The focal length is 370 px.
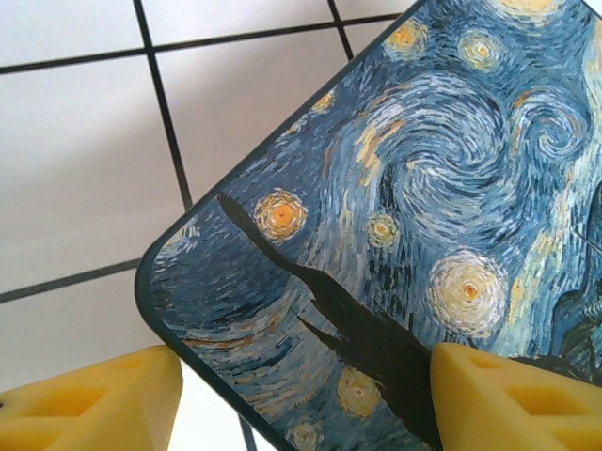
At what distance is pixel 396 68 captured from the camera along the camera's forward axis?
10.9 cm

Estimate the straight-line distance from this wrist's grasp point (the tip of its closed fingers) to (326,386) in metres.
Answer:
0.009

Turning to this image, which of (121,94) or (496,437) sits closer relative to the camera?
(496,437)

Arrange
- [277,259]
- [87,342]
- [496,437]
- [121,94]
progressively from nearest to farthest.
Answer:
1. [496,437]
2. [277,259]
3. [87,342]
4. [121,94]

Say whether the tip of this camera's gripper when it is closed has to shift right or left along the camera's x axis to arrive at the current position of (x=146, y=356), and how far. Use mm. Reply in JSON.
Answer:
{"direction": "left", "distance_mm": 35}

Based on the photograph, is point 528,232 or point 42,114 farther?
point 42,114

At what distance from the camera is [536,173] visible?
0.364 feet

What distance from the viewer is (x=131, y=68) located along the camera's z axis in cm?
17.4

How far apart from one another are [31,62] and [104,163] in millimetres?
59

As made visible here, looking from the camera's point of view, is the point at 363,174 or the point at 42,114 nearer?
the point at 363,174

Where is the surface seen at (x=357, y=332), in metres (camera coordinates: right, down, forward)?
(0.014, 0.026, 0.092)

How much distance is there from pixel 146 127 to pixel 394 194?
4.88 inches

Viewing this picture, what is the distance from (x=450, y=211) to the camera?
4.05 inches

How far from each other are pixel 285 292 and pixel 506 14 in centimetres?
11.6

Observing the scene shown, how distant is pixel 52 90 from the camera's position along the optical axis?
166 mm

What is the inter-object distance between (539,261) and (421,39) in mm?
74

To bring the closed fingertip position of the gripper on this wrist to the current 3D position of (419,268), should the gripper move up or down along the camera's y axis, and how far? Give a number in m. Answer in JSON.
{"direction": "up", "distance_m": 0.023}

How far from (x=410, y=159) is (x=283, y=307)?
0.176 feet

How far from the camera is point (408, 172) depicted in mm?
103

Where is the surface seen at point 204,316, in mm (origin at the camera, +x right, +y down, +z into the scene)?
(-22, 21, 86)

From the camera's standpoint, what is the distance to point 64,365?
145 mm

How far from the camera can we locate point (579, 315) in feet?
0.339

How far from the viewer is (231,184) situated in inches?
3.72

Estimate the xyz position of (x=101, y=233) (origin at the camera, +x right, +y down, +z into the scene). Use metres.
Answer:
(-0.084, 0.002, 0.157)

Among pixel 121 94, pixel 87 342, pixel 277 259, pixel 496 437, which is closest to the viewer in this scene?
pixel 496 437

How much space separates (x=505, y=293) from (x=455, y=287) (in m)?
0.015

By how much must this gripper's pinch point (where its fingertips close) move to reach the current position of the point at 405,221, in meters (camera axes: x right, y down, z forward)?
(0.027, -0.036, 0.006)
